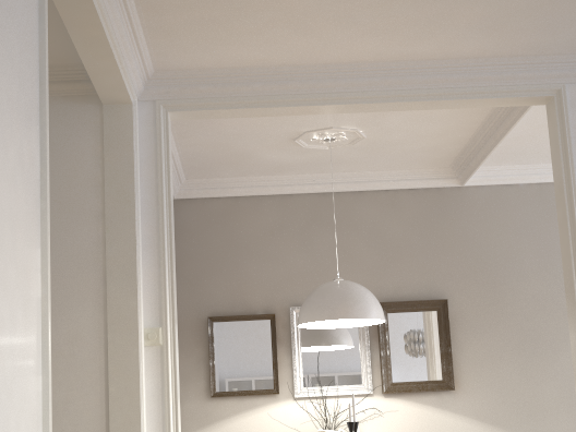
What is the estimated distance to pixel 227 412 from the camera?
6634mm

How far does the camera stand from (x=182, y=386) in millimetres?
6661

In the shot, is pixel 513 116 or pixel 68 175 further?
pixel 513 116

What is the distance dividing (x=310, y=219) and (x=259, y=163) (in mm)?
655

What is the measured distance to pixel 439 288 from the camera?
6.87 meters

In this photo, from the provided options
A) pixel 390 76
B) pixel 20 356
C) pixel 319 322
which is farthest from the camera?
pixel 319 322

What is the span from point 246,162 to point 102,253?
2106 millimetres

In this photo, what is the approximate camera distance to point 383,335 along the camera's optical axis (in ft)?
22.2

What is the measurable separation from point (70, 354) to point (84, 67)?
4.30 ft

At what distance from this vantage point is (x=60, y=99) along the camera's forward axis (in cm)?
471

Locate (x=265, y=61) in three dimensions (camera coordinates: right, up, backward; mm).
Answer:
(-109, 751, -4749)

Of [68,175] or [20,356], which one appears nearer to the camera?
[20,356]

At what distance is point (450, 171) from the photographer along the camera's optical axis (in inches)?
274

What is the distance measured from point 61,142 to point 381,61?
1615 millimetres

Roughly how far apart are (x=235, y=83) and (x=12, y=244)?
2.80m

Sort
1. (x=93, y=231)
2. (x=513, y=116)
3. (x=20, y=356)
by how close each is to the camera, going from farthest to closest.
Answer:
(x=513, y=116) → (x=93, y=231) → (x=20, y=356)

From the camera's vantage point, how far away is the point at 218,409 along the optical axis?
6.63 metres

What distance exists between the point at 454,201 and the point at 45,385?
4.98 metres

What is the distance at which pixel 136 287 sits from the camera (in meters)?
4.52

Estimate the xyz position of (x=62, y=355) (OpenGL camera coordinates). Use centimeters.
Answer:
(-104, -65, -445)

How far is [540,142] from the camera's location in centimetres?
643

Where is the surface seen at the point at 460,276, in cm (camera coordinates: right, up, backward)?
(123, -43, -689)
